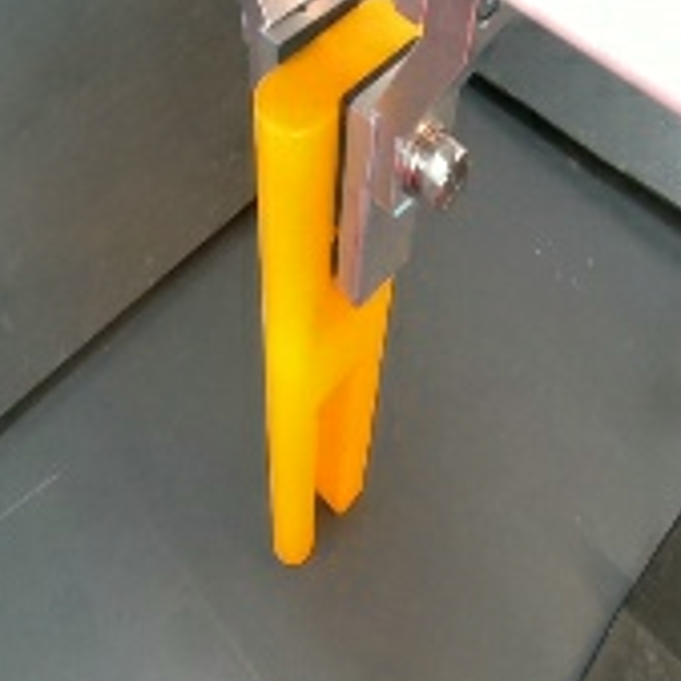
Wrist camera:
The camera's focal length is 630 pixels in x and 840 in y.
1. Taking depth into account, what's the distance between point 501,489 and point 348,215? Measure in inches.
5.8 inches
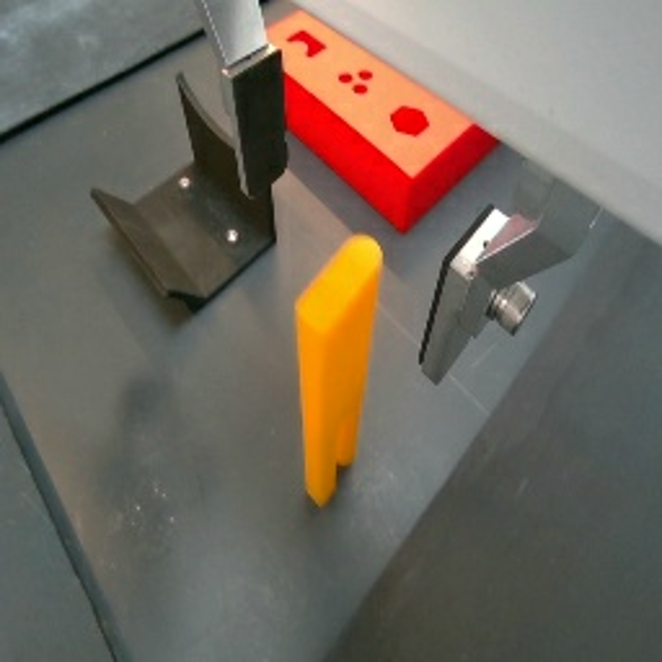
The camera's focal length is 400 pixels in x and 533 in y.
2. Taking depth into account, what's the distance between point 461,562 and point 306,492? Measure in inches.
4.0 inches
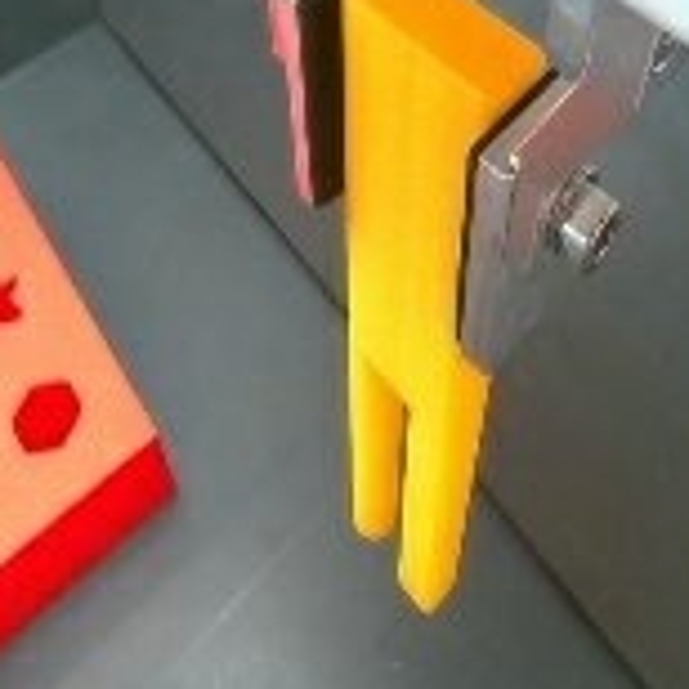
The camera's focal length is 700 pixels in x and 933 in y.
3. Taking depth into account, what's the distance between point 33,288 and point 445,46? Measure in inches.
13.9 inches
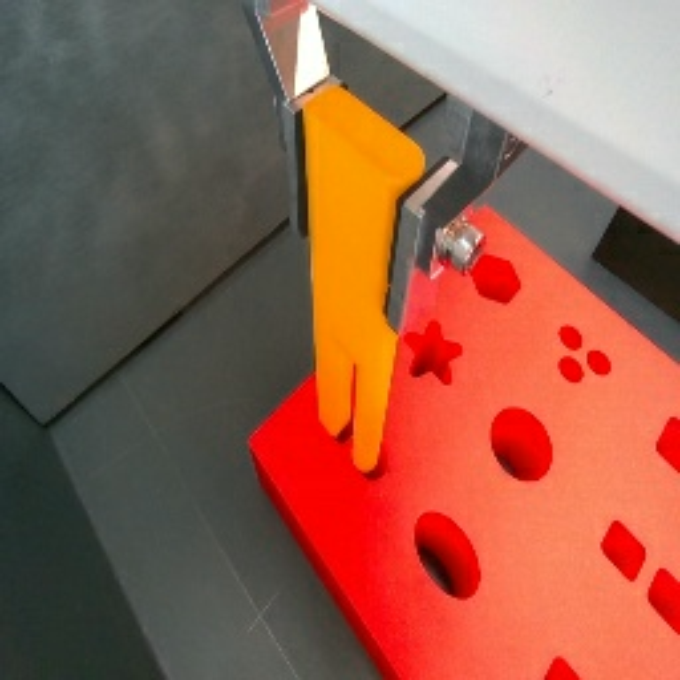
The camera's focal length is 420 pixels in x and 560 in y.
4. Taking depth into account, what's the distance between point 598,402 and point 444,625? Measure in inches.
5.6 inches
